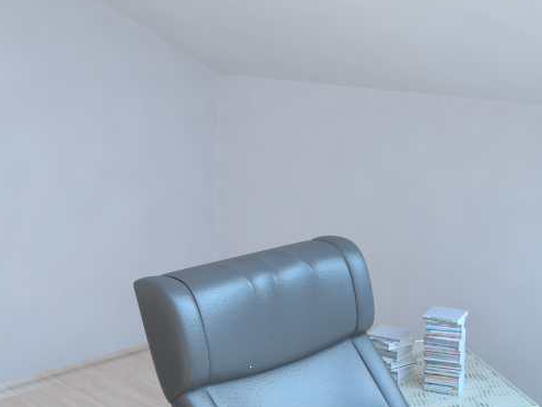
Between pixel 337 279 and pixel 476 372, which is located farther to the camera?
pixel 476 372

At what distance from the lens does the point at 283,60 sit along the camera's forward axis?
485 centimetres

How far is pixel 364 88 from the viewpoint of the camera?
190 inches

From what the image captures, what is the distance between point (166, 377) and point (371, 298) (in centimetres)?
71

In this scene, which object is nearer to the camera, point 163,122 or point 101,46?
point 101,46

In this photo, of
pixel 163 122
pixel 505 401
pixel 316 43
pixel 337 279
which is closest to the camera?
pixel 337 279

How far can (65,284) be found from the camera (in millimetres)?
5108

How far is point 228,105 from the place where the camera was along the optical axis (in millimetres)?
5558

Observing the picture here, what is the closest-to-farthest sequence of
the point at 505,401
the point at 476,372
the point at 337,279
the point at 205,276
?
the point at 205,276, the point at 337,279, the point at 505,401, the point at 476,372

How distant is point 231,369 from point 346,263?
520 millimetres

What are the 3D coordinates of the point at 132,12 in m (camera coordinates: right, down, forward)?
(-0.70, -0.96, 4.98)

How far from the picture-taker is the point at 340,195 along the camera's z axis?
16.5 ft

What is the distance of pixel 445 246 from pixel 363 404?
189 cm

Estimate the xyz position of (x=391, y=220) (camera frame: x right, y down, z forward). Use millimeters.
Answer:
(571, 81, 4821)

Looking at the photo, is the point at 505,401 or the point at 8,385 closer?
the point at 505,401

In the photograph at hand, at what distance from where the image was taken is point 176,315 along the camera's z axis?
2.50 metres

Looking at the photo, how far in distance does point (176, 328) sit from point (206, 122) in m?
3.19

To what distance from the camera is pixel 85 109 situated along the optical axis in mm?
5019

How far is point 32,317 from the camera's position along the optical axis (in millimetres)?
4999

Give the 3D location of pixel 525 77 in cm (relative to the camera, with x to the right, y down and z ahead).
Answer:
(97, -48, 390)

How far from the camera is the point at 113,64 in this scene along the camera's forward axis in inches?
201

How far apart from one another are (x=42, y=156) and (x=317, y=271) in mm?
2436

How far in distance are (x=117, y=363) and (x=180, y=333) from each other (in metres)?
2.95
